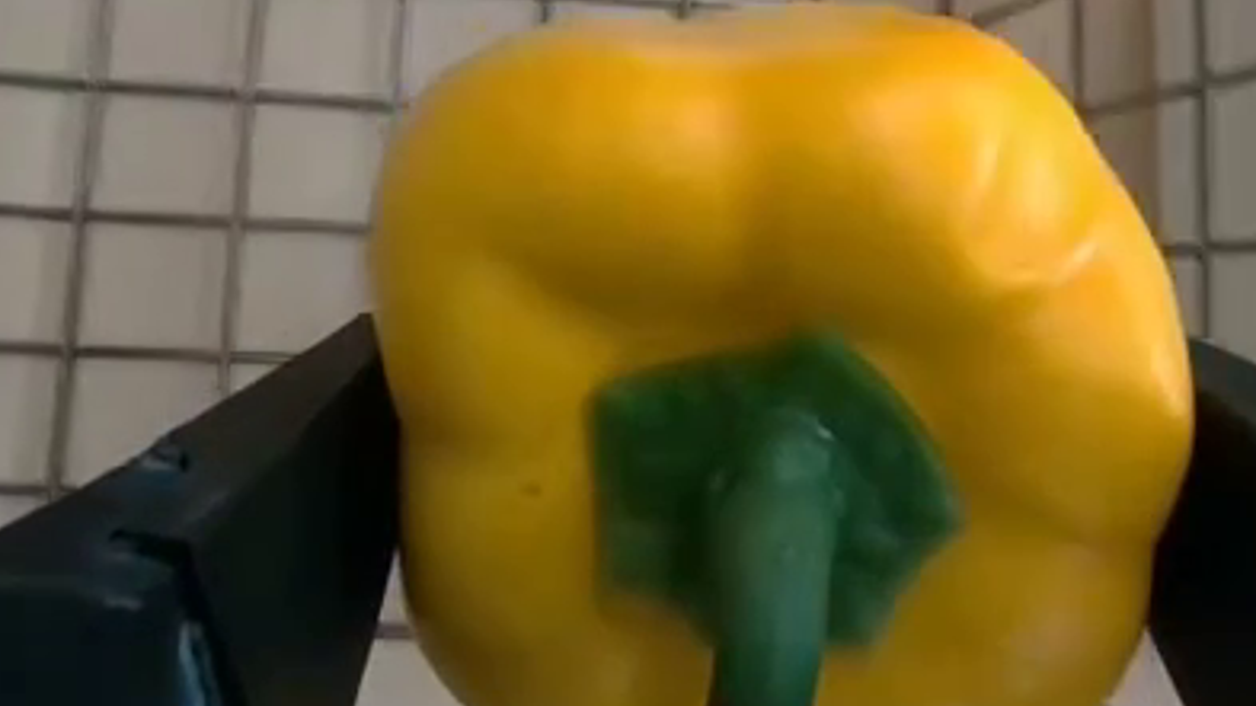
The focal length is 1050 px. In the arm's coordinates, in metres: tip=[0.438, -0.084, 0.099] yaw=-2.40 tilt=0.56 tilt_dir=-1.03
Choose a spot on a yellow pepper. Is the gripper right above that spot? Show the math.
Yellow pepper: pixel (781, 407)
Where the gripper would land: (741, 378)
Offset right in the image ≈ -0.004 m
Offset up in the image ≈ -0.003 m
Image right, in the arm's axes = (cos(yaw), sin(yaw)) = (cos(-2.40), sin(-2.40)) = (-0.737, -0.675)
Image up, in the arm's axes = (-sin(yaw), cos(yaw)) = (0.675, -0.737)
Move = offset right * image right + offset up * image up = -0.004 * (-0.737, -0.675) + (-0.003) * (0.675, -0.737) = (0.001, 0.005) m
Goal = tip + move = (0.438, -0.084) + (0.001, 0.005) = (0.439, -0.079) m
Length of the move = sqrt(0.001^2 + 0.005^2) = 0.005 m
Lined up (within 0.02 m)? 0.005 < 0.02, so yes
